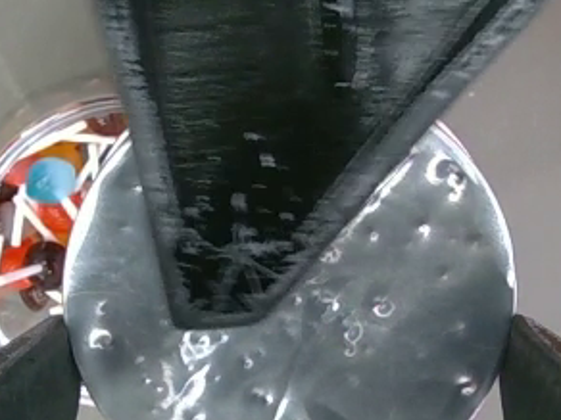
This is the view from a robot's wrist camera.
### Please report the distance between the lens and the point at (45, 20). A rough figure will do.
11 inches

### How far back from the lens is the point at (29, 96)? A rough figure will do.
11 inches

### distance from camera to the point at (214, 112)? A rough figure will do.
3 inches

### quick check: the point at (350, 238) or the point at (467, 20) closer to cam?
the point at (467, 20)

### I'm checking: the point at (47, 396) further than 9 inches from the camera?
no

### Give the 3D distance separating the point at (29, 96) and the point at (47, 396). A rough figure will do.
7 inches

